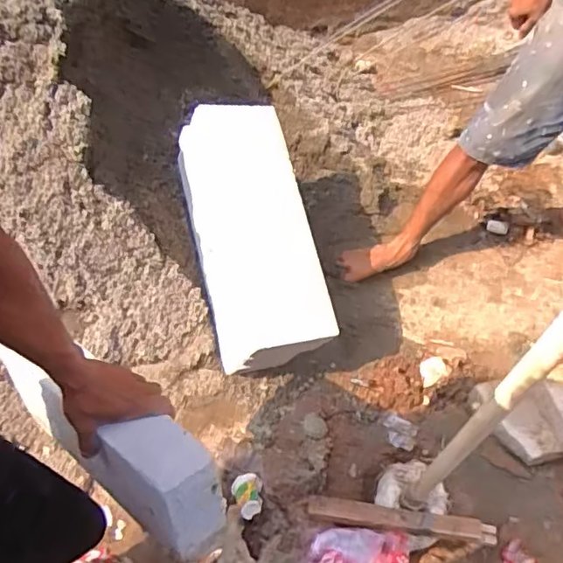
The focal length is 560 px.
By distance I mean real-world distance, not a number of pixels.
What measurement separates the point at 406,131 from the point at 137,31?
33.17 inches

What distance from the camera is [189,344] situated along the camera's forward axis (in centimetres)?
127.9

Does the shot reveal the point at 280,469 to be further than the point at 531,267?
No

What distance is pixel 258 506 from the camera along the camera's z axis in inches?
46.77

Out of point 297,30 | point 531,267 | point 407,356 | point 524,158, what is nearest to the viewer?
point 524,158

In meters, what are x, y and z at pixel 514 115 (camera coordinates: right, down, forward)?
(0.470, -0.334, 1.138)

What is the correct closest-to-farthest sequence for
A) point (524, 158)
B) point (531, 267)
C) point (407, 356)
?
1. point (524, 158)
2. point (407, 356)
3. point (531, 267)

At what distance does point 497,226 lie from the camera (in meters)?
1.61

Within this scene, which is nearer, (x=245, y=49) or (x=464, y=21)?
(x=245, y=49)

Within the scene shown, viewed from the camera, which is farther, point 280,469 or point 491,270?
point 491,270

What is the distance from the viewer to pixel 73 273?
117.7 centimetres

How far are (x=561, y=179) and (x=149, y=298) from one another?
1256 millimetres

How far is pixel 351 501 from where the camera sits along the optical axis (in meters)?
1.16

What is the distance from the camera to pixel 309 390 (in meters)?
1.37

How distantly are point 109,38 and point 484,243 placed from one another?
1111 millimetres

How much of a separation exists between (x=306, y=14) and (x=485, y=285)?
3.243ft

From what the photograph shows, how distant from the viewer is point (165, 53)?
1395 millimetres

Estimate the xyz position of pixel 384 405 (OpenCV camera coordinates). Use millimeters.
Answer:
(247, 297, 1352)

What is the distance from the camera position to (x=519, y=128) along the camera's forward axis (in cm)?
115.6

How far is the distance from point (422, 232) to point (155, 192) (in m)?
0.69

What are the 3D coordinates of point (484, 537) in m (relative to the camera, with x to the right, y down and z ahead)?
(0.401, 0.505, 1.112)

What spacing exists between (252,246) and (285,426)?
0.43 metres

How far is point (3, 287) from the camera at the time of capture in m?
0.49
